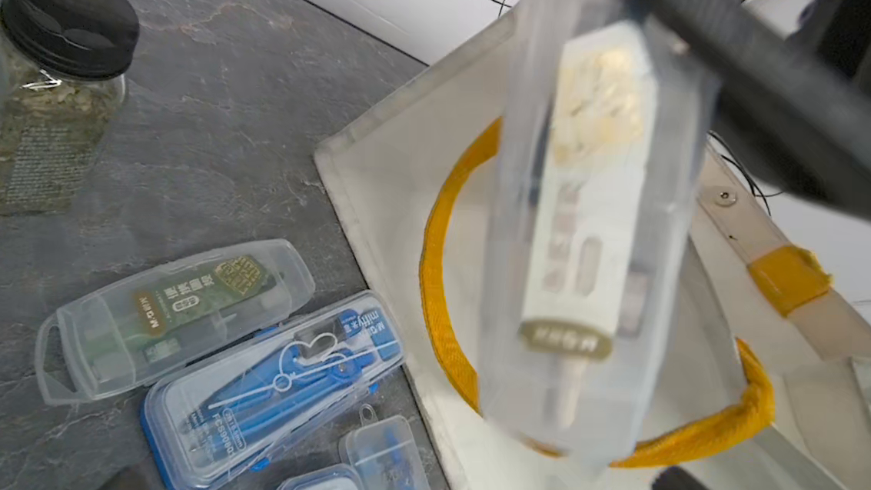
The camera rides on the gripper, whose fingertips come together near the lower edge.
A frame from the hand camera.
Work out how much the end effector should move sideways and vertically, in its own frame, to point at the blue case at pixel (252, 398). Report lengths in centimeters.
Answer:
You'd move 7.2 centimeters left and 10.6 centimeters down.
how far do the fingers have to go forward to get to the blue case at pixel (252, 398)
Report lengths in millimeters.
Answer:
About 116 millimeters along the axis.
